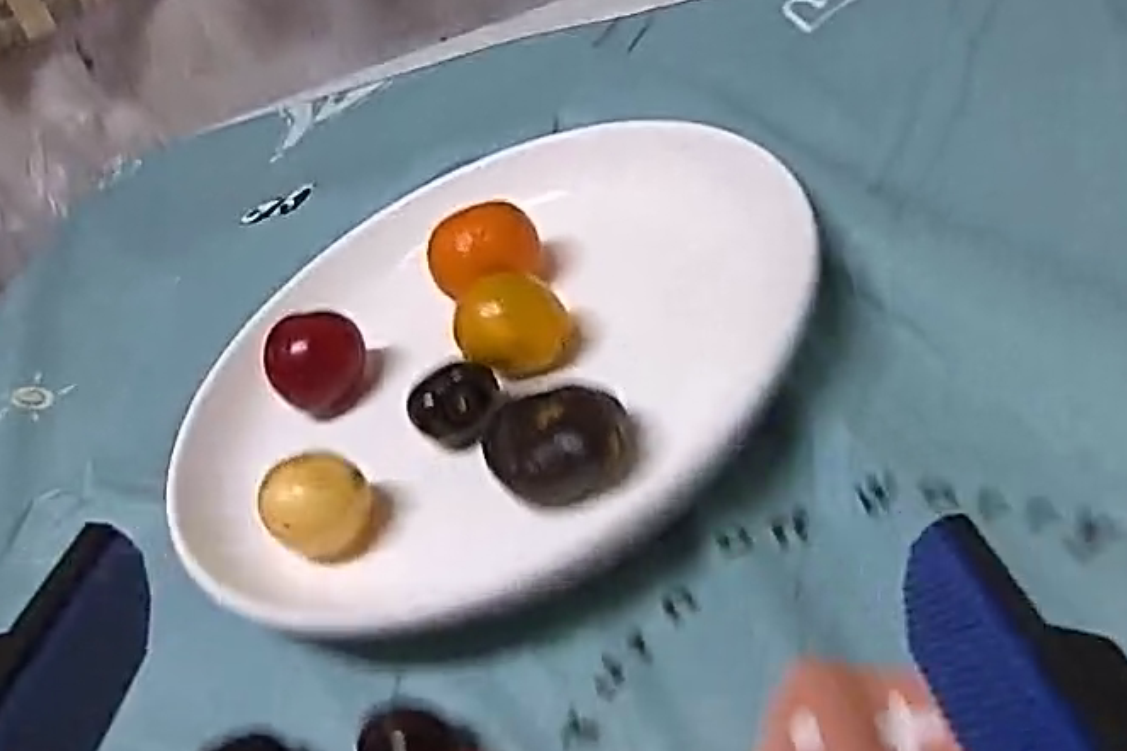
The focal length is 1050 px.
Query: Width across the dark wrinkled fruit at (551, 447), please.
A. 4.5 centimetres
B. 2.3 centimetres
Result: A
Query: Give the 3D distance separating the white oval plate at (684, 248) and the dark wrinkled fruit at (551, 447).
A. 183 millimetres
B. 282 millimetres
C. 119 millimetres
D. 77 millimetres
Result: C
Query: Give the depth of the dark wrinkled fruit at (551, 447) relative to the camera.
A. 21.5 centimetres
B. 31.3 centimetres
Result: B
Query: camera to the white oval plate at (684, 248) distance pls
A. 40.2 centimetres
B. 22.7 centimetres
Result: A
